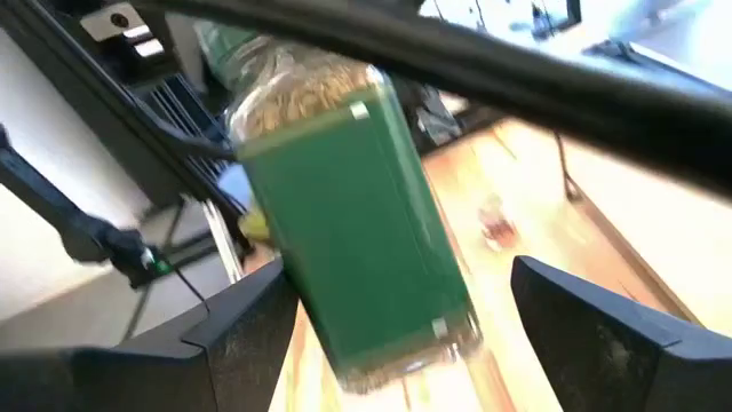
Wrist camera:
pre-approach TCP alignment for the green-lidded jar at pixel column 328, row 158: Left 0.02 m, then up 0.04 m
